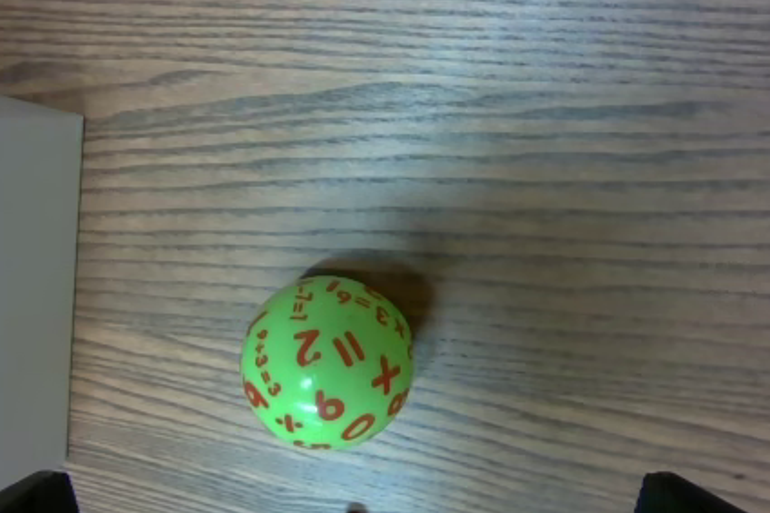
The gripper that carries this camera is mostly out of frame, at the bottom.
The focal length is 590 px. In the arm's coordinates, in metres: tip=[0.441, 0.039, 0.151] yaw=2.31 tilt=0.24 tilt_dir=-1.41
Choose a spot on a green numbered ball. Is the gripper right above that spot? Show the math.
Green numbered ball: pixel (328, 374)
Where the gripper would land: (424, 266)
Error right in the picture ≈ -0.026 m
Error up in the picture ≈ -0.022 m
Picture right, in the arm's axes = (cos(yaw), sin(yaw)) = (cos(2.31), sin(2.31)) = (-0.674, 0.739)
Picture up, in the arm's axes = (-sin(yaw), cos(yaw)) = (-0.739, -0.674)
Move = error right × picture right + error up × picture up = -0.026 × (-0.674, 0.739) + (-0.022) × (-0.739, -0.674) = (0.034, -0.004) m
Goal = tip + move = (0.441, 0.039) + (0.034, -0.004) = (0.475, 0.035) m
Distance to move = √(0.034² + (-0.004)²) = 0.034 m
Lined up (within 0.02 m)? 0.034 ≥ 0.02, so no
